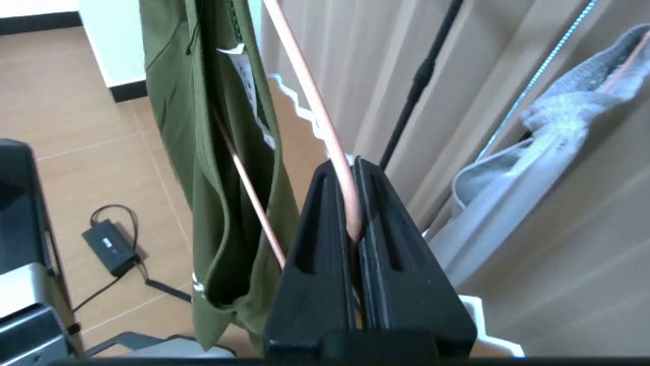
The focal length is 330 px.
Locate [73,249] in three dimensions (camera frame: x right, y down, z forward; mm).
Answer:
(-868, 224, 1135)

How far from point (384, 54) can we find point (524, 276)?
0.822 m

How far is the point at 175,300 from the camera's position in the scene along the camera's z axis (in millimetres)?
1076

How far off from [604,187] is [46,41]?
8.282 feet

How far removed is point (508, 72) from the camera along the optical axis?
28.97 inches

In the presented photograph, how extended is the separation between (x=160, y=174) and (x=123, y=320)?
0.587 m

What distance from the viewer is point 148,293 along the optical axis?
108.1 cm

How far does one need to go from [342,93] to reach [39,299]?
43.21 inches

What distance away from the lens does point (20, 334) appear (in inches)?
12.60

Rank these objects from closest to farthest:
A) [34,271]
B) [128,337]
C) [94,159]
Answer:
[34,271], [128,337], [94,159]

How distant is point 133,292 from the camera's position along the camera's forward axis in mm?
1078

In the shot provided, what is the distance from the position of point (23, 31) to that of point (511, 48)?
240.3 cm

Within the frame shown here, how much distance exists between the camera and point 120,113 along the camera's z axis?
155.8 centimetres

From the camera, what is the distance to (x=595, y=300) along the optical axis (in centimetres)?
86.8

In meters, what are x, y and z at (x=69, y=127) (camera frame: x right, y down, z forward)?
(-1.139, -0.256, 1.465)

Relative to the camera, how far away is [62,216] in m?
1.205

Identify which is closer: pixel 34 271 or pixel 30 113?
pixel 34 271

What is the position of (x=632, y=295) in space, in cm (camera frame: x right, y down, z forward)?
(73.8, 26.4, 78.8)

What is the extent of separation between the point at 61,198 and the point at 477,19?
1.499 meters

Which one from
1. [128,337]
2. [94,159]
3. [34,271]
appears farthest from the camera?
[94,159]

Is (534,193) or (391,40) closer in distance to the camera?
(534,193)

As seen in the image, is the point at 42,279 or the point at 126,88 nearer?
the point at 42,279

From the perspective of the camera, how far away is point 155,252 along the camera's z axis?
1.170 m
